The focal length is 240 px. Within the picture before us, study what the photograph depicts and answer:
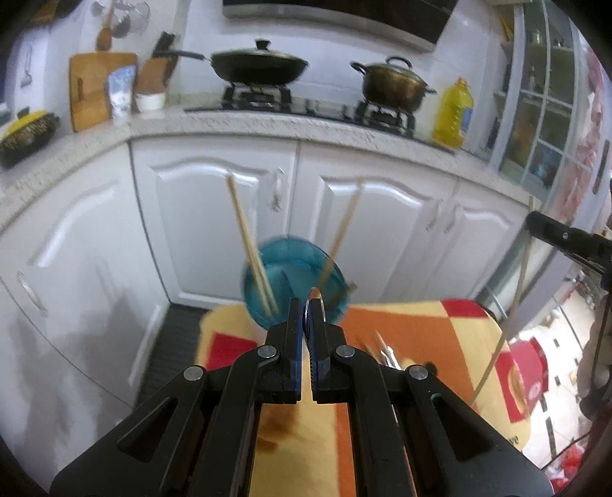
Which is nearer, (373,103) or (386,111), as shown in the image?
(373,103)

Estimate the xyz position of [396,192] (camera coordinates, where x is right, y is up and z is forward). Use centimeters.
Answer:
(24.3, 15.1, 56.7)

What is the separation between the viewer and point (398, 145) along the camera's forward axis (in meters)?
0.47

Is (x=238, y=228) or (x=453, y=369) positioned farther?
(x=238, y=228)

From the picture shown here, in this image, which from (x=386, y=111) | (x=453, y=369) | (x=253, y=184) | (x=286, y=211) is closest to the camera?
(x=453, y=369)

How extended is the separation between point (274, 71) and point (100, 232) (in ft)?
2.10

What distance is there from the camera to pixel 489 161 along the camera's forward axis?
839mm

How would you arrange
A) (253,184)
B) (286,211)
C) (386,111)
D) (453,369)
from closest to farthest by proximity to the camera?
1. (453,369)
2. (253,184)
3. (286,211)
4. (386,111)

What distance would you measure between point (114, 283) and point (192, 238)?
10.77 inches

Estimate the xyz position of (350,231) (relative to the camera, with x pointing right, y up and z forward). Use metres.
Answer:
(0.131, 0.050, 0.642)

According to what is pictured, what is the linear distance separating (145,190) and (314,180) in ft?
1.54

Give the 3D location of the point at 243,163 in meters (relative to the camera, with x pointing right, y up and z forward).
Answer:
(-0.140, 0.202, 0.514)

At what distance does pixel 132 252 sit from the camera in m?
0.56

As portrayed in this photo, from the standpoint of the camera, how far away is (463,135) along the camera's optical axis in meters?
0.78

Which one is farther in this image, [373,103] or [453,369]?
[373,103]

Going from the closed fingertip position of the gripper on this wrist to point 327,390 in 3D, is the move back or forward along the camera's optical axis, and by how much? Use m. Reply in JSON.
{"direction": "back", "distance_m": 0.065}

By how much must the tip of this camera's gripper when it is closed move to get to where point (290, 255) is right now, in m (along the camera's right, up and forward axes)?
(-0.016, 0.028, 0.173)

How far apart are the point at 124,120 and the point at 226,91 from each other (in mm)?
357

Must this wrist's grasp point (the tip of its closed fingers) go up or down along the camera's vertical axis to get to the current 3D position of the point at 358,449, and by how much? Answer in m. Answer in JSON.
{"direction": "down", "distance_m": 0.017}

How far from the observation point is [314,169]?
53.0 cm

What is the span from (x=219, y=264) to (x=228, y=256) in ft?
0.16

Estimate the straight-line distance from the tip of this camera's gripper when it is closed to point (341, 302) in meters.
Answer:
0.14

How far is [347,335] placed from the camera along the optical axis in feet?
1.17

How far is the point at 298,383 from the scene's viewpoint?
70 millimetres

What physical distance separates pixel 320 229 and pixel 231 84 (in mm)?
573

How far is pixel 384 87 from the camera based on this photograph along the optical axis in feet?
1.91

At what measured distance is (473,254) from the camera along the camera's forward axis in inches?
27.76
